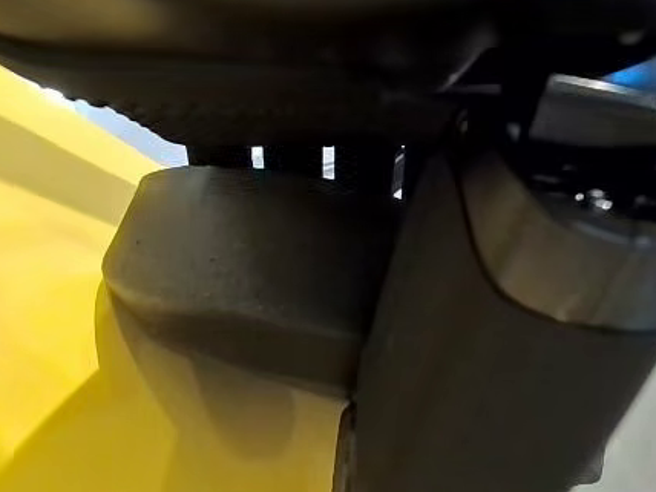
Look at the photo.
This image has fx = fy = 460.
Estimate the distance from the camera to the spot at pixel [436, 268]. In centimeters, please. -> around 6.7 cm
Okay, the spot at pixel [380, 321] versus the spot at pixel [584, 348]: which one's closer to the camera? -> the spot at pixel [584, 348]
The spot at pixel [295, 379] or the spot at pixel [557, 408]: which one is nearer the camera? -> the spot at pixel [557, 408]
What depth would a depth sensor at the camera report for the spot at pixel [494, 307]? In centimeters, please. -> around 6.2 cm
